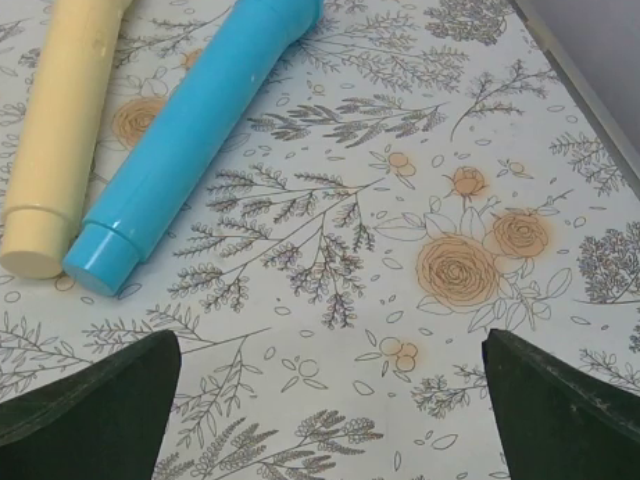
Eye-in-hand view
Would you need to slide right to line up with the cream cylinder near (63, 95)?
no
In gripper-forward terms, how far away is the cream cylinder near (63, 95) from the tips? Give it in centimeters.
around 15 centimeters
